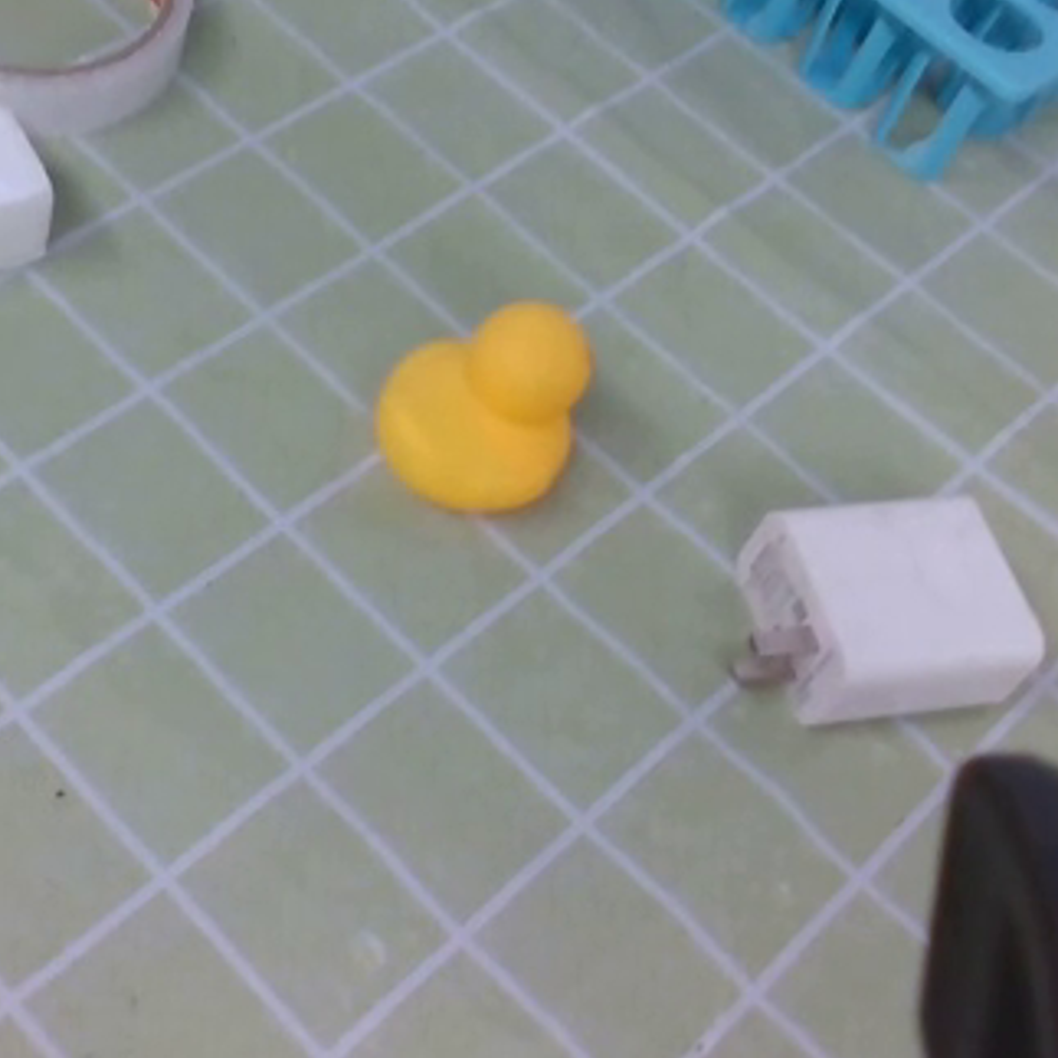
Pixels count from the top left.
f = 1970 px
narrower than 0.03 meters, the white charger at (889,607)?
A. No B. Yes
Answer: A
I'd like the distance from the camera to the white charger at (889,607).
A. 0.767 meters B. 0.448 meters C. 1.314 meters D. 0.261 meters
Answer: B
